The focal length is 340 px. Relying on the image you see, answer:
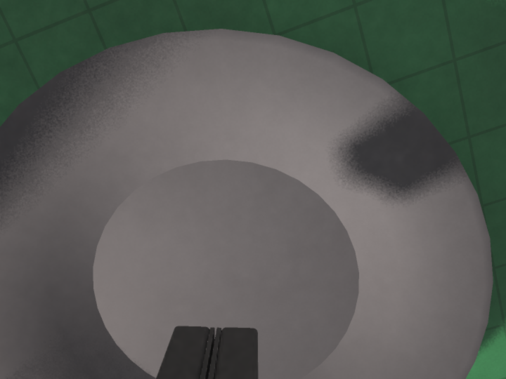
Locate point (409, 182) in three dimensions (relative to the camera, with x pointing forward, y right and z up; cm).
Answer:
(11.8, 5.4, 0.3)

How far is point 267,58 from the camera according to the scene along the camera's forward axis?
0.340 feet

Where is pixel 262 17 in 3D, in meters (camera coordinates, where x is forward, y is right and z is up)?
(0.119, 0.004, 0.060)

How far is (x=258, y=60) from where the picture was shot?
0.104 m

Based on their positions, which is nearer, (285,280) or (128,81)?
(128,81)

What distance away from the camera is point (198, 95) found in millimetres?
112

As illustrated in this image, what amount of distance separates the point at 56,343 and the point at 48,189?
6.7cm

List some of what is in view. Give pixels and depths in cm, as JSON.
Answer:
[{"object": "plate", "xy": [235, 216], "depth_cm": 13.4}]

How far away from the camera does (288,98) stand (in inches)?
4.38

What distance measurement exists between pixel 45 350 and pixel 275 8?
0.160 meters

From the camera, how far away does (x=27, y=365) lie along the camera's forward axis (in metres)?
0.137

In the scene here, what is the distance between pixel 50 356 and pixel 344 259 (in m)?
0.127

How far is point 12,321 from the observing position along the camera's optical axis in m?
0.132

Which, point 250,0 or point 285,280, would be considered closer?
point 250,0

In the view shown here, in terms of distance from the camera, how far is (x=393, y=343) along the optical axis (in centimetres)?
14.1

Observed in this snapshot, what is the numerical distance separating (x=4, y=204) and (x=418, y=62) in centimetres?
15.4

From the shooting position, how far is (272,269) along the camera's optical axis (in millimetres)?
140
